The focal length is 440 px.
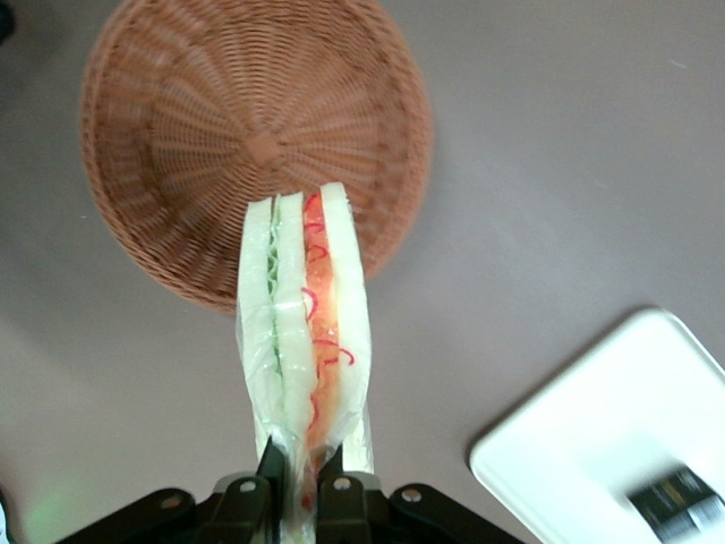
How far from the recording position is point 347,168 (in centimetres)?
40.1

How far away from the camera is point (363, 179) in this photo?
15.91 inches

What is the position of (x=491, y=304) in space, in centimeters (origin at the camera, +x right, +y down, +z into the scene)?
(12.7, 2.7, 44.5)

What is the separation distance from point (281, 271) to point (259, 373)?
1.39 inches

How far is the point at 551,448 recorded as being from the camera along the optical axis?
0.48 m

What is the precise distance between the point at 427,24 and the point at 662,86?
21.9cm

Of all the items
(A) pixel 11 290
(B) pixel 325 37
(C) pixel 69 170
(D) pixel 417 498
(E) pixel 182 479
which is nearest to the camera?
(D) pixel 417 498

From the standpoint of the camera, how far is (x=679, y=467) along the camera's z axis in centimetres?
47.7

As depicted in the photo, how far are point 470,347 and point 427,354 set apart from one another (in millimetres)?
45

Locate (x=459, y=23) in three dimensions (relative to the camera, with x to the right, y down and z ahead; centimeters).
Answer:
(8.3, -22.6, 38.8)

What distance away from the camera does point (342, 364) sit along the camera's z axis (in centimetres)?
14.2

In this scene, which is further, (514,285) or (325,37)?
(514,285)

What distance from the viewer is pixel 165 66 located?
0.39 m

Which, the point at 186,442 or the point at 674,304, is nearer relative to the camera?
the point at 674,304

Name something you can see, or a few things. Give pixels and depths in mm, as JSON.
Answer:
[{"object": "round brown basket", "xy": [204, 125], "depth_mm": 400}, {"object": "packet", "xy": [673, 506], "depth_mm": 454}, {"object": "tray", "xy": [589, 455], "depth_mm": 478}]

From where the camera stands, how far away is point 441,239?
431mm

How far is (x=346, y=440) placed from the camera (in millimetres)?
144

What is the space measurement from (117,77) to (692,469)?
2.255 feet
